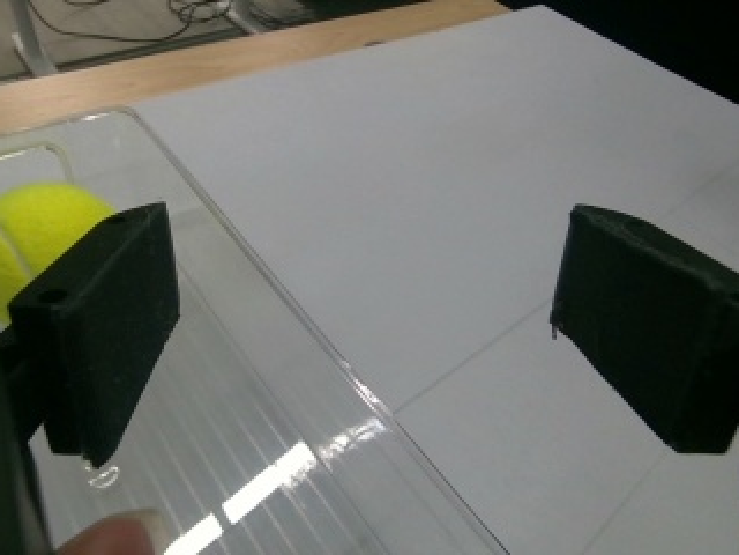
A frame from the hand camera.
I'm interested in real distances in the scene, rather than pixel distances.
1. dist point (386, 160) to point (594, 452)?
The actual distance between point (386, 160) and point (594, 452) is close to 9.0 in.
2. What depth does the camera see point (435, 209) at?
In camera coordinates, point (435, 209) has a depth of 13.4 in.
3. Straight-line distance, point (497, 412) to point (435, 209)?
The distance from point (497, 412) to point (435, 209) is 5.8 in.
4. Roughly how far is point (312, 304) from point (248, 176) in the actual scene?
Straight-line distance, point (312, 304) to point (248, 176): 4.4 in.
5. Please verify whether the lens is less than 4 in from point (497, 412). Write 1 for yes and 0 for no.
0
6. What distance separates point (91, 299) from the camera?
The z-distance from the camera to point (91, 299) is 2.7 in.
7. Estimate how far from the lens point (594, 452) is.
Point (594, 452) is at a depth of 9.7 in.
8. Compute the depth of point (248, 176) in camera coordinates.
From where the picture was taken, point (248, 176) is about 12.9 in away.
